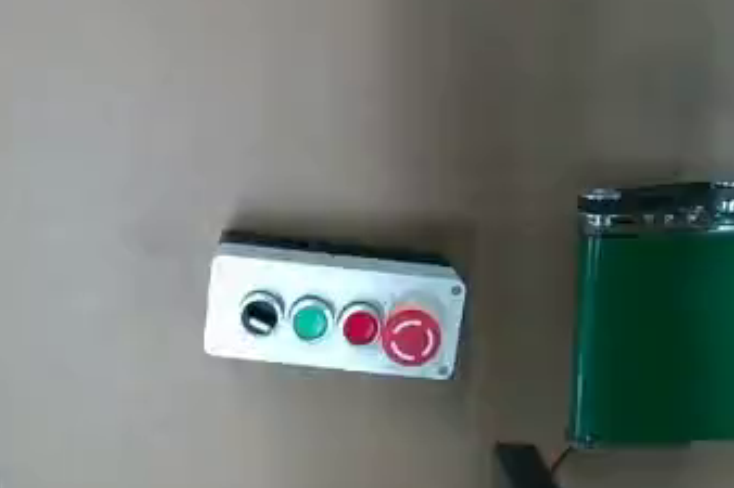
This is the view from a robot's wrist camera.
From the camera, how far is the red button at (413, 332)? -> 54.7 centimeters
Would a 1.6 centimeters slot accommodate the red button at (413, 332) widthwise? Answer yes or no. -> No
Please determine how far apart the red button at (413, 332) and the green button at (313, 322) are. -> 6.5 centimeters
